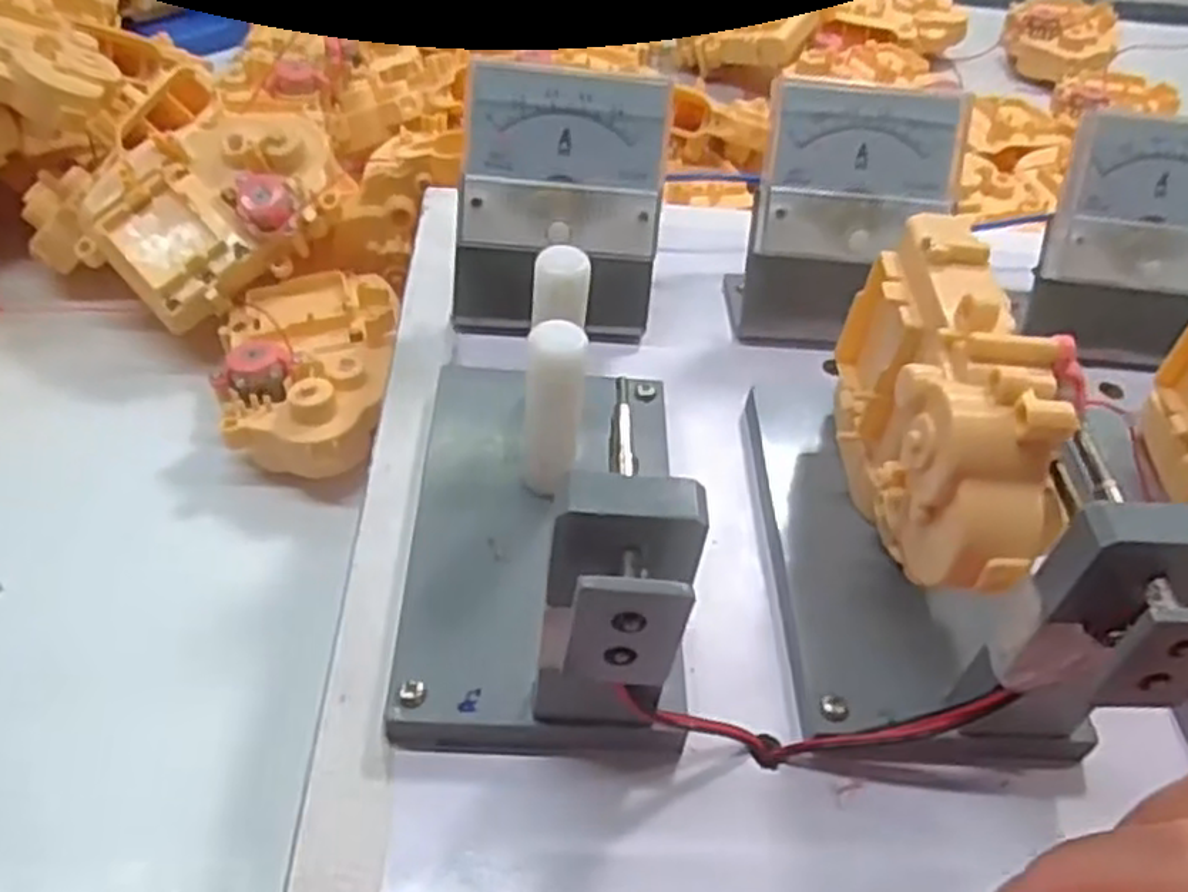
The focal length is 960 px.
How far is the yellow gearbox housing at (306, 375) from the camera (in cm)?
37.1
